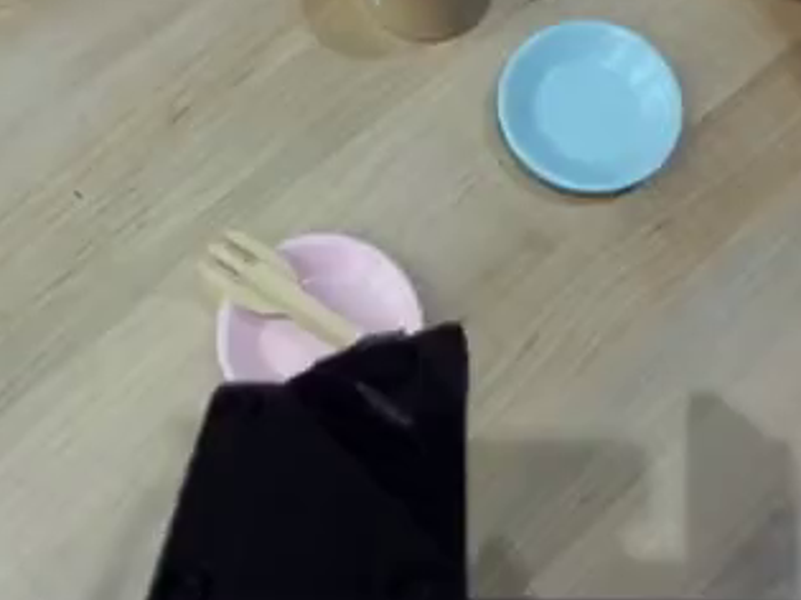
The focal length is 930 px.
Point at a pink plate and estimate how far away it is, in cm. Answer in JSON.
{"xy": [352, 275], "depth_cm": 36.9}
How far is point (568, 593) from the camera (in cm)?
35.1
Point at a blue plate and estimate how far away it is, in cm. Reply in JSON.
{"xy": [588, 80], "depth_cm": 40.2}
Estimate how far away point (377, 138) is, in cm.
39.3
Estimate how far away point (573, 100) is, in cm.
40.0
